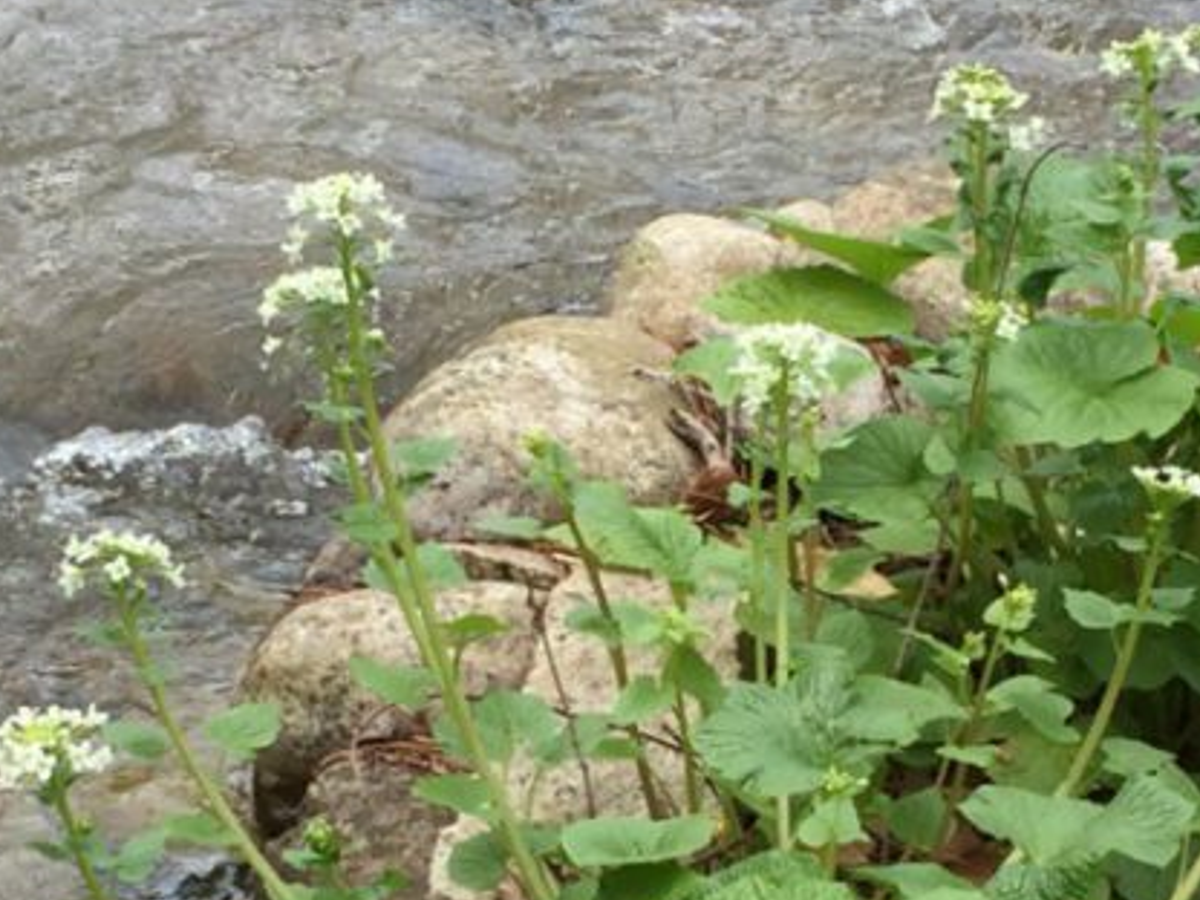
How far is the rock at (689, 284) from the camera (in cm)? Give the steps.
Opposite edges: (607, 311), (810, 258)
Physical size ≈ 37.7 cm
Apparent size = √((810 − 607)² + (311 − 258)²) = 210 px
Focal length ≈ 2660 px
Depth = focal length × physical size / apparent size = 2660 × 37.7 / 210 = 477.5 cm
